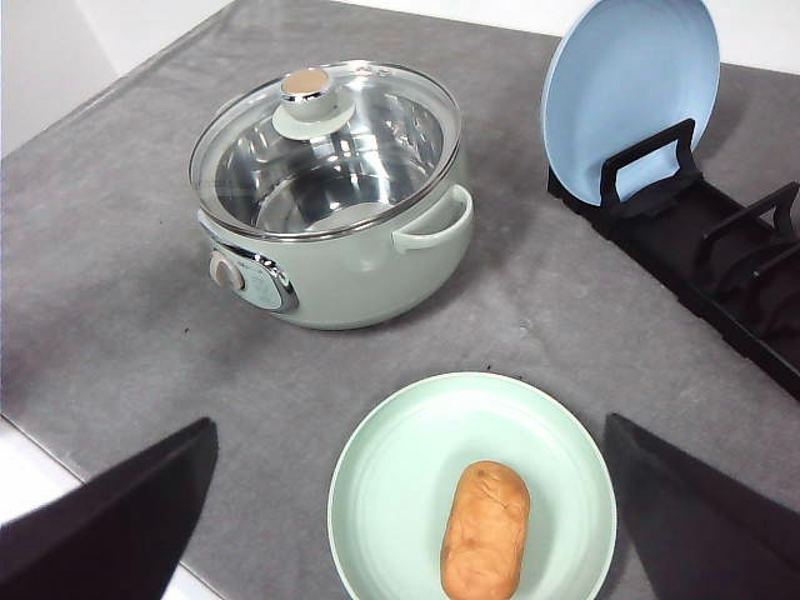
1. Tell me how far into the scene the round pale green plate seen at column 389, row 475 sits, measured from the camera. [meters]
Approx. 0.433m
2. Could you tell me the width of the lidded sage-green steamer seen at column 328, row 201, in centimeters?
Approx. 21.4cm
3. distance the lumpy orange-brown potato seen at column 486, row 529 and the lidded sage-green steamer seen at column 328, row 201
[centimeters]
Approx. 35.8cm
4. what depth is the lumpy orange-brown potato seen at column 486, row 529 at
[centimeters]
Approx. 35.8cm
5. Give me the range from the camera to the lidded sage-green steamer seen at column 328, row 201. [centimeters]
Approx. 58.2cm
